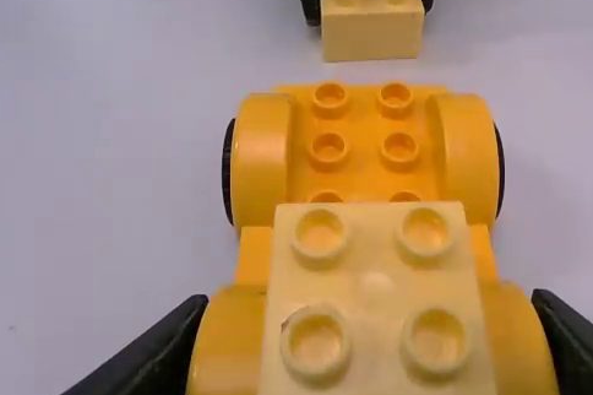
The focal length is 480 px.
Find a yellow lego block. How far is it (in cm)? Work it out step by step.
Position in the image: (371, 3)
Endpoints: (322, 6), (422, 4)
Apparent size = √((422 − 322)² + (6 − 4)²) = 100 px
Actual size ≈ 3.2 cm
Depth = focal length × actual size / apparent size = 480 × 3.2 / 100 = 15.4 cm
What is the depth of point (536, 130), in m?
0.15
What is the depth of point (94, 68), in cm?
15.6
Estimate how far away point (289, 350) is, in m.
0.06
